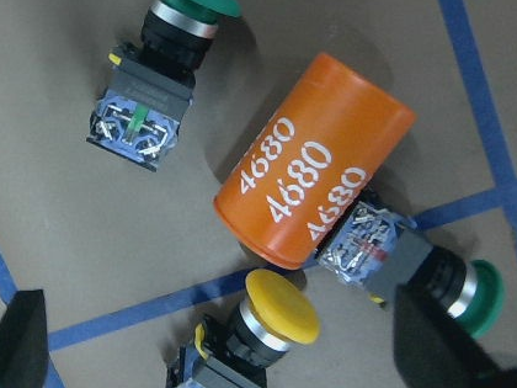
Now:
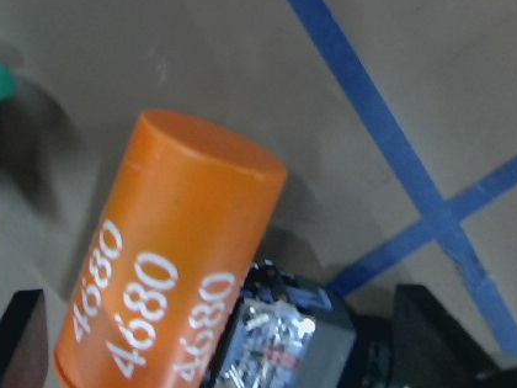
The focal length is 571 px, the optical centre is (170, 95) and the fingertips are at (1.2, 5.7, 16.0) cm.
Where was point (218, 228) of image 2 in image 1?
[366, 137]
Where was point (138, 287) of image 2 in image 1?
[300, 163]
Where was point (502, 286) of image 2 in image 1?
out of view
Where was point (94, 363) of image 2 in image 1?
[252, 209]
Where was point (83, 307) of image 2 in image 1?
[251, 171]
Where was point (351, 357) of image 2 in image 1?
[423, 265]
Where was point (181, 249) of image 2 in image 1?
[338, 144]
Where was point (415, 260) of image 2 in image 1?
[482, 218]
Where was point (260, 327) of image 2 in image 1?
[365, 223]
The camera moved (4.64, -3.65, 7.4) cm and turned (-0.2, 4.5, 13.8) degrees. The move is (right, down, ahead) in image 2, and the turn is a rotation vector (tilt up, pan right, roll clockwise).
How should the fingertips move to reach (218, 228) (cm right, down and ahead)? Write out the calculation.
Same point in image 1: (366, 137)
Lens distortion: small
With the camera's turn undone = (366, 137) rotated by (0.2, -4.5, -13.8) degrees = (321, 93)
Shift in y = 93 - 228 = -135 px
Pixels from centre = 93 - 95 = -2 px
Depth = (focal length · move down - pixels from centre · move ahead) / shift = (571 · (-3.65) - (-2) · 7.4) / (-135) = (-2084.15 - (-14.8)) / (-135) = -2069.35 / (-135) = 15.3 cm
Right of the camera = (x - centre x) · depth / focal length = (218 - 170) · 15.3 / 571 = 1.3 cm
Down from the camera = (y - centre y) · depth / focal length = (228 - 95) · 15.3 / 571 = 3.6 cm
Offset = (right, down, depth) - fingertips = (1.3, 3.6, 15.3) - (1.2, 5.7, 16.0) = (0.1, -2.1, -0.7) cm
Between the fingers? no
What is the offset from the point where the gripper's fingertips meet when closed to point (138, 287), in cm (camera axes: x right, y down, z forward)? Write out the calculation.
Same point in image 1: (300, 163)
Lens distortion: small
With the camera's turn undone = (300, 163) rotated by (0.2, -4.5, -13.8) degrees = (266, 133)
Shift in y = 133 - 287 = -154 px
Pixels from centre = 133 - 95 = 38 px
Depth = (focal length · move down - pixels from centre · move ahead) / shift = (571 · (-3.65) - 38 · 7.4) / (-154) = (-2084.15 - 281.2) / (-154) = -2365.35 / (-154) = 15.4 cm
Right of the camera = (x - centre x) · depth / focal length = (138 - 170) · 15.4 / 571 = -0.9 cm
Down from the camera = (y - centre y) · depth / focal length = (287 - 95) · 15.4 / 571 = 5.2 cm
Offset = (right, down, depth) - fingertips = (-0.9, 5.2, 15.4) - (1.2, 5.7, 16.0) = (-2.1, -0.5, -0.6) cm
Between the fingers? maybe
